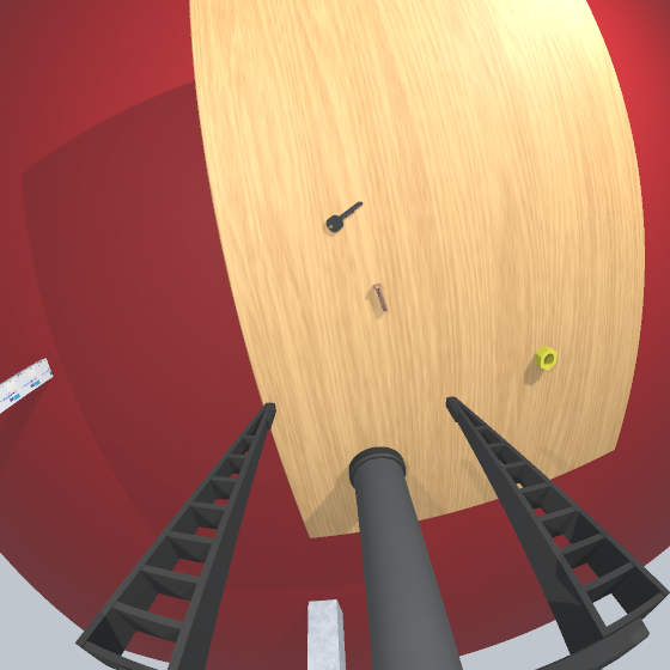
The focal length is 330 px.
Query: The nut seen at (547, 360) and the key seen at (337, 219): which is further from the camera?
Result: the nut
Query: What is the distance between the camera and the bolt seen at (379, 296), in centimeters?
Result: approximately 40.0 cm
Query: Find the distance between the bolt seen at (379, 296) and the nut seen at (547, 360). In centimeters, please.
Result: approximately 29.5 cm
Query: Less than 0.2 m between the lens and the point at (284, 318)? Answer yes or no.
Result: no
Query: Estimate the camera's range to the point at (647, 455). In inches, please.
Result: approximately 55.3 in
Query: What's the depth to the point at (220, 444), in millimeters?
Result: approximately 1195 mm
